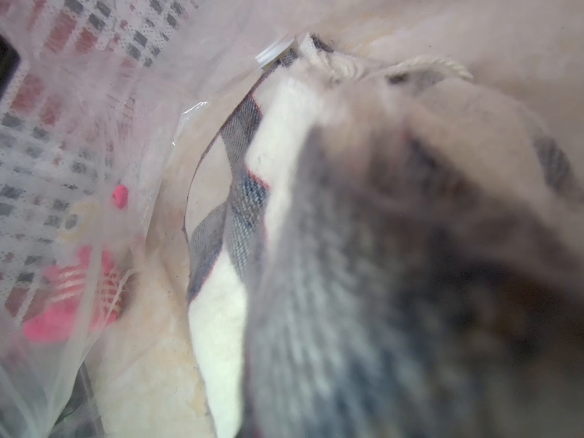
pixel 42,51 depth from viewpoint:
44.7 centimetres
greater camera distance (pixel 9,175, pixel 84,228):
Pixel 9,175
pixel 84,228 to pixel 42,51 straight line:
36.0 centimetres
pixel 78,152/pixel 117,337 farther from lens:
Pixel 78,152
pixel 99,316 z-depth:
32.1 centimetres
sensor-to-pixel 12,93 distance:
43.6 centimetres
